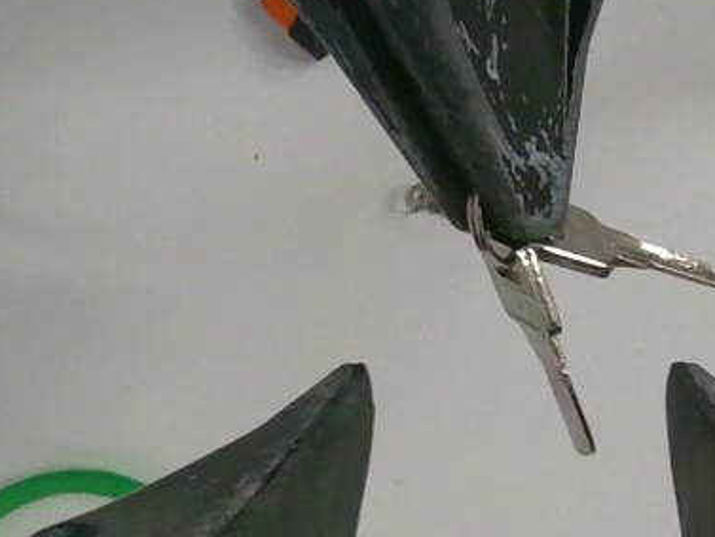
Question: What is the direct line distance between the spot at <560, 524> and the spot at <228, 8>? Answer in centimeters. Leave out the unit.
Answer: 32

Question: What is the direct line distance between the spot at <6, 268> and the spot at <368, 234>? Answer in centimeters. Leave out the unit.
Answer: 20

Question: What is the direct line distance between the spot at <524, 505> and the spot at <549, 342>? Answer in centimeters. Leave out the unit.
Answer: 28

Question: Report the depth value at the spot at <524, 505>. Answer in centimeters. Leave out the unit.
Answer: 38

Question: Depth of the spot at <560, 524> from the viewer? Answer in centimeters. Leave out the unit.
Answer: 37

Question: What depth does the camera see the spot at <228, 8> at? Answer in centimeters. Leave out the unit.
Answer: 46

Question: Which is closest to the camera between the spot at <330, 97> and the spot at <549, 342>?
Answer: spot at <549, 342>

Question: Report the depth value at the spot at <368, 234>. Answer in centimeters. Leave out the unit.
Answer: 42

